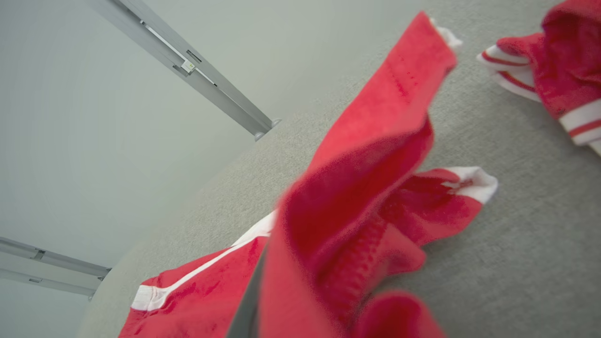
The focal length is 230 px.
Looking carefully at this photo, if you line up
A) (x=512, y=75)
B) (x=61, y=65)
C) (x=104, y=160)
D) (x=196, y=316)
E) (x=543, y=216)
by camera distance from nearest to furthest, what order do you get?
(x=543, y=216) < (x=512, y=75) < (x=196, y=316) < (x=61, y=65) < (x=104, y=160)

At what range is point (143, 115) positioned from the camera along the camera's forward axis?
604mm

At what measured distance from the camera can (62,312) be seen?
2.809 ft

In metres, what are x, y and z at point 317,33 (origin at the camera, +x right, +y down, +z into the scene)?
(0.040, -0.311, 0.526)

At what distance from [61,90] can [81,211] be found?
1.558 feet

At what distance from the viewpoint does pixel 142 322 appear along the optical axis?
177mm

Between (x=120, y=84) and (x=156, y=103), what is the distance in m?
0.08

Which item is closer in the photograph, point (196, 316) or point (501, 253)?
point (501, 253)

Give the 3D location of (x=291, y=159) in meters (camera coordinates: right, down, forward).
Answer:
(-0.010, -0.010, 0.256)

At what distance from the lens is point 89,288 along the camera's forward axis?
0.98 metres

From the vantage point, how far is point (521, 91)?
0.14 metres

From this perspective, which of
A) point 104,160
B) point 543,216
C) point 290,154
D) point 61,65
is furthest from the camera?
point 104,160

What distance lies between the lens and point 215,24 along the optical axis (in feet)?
1.60

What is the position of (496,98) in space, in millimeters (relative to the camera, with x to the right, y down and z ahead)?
(128, -46, 147)

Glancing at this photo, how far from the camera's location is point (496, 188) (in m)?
0.12

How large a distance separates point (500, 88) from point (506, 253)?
4.23 inches

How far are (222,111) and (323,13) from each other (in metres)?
0.34

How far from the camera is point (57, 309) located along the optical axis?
850 mm

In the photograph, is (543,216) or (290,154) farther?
(290,154)

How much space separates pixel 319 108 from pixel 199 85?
1.385ft

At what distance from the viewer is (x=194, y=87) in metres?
0.57

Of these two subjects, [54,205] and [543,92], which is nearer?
[543,92]

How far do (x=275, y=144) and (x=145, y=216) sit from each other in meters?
0.81
